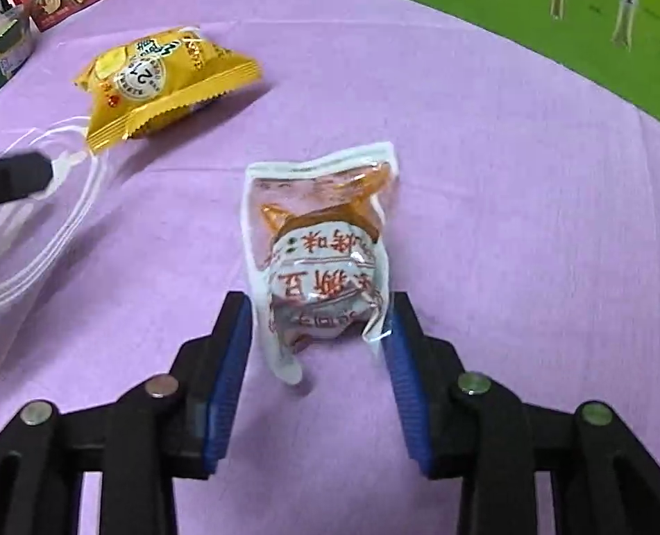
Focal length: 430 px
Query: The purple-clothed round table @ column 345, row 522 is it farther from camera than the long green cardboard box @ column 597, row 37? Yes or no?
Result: No.
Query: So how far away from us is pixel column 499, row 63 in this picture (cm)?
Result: 18.6 cm.
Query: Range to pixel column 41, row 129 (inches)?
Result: 9.8 in.
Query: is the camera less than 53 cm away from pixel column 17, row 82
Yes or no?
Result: Yes.
